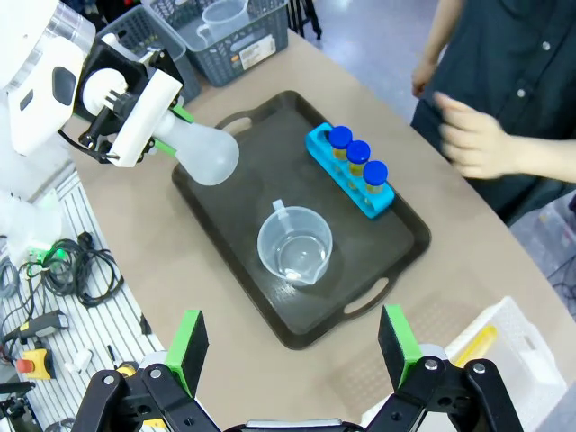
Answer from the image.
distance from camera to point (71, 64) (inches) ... 7
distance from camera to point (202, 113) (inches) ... 25
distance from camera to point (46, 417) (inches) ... 24
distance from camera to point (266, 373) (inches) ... 19
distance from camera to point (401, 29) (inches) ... 73
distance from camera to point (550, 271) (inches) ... 49
